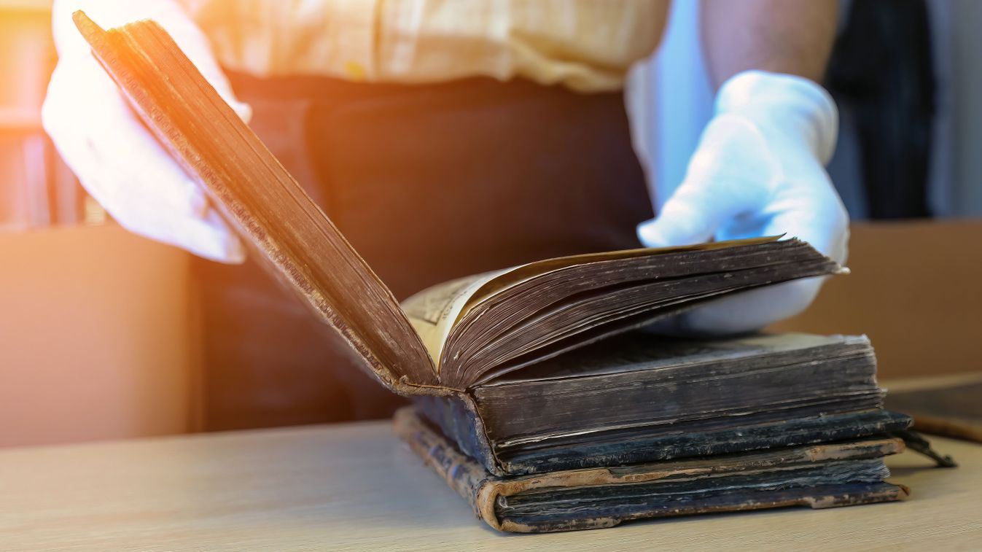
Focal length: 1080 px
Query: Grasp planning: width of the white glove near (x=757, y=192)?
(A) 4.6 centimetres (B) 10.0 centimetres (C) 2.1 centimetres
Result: (B)
